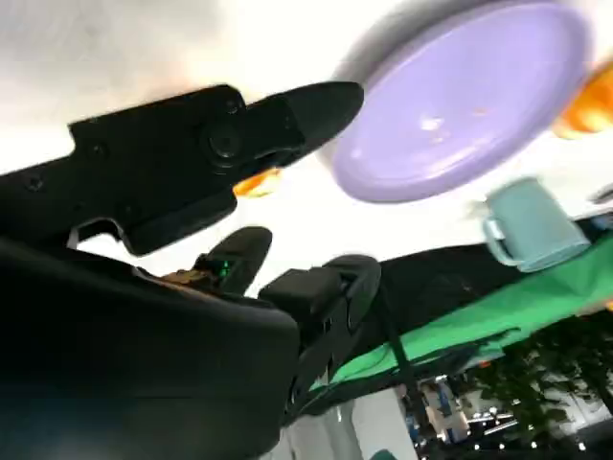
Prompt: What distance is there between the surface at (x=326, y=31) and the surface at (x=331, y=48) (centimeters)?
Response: approximately 1.3 centimeters

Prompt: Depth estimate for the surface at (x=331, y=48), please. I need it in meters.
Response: approximately 0.224 meters

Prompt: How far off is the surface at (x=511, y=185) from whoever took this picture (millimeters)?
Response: approximately 471 millimeters

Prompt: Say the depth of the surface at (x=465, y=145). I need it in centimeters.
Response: approximately 34.3 centimeters

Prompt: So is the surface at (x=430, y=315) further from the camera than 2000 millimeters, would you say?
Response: no

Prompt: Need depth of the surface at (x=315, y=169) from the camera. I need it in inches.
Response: approximately 12.5 inches

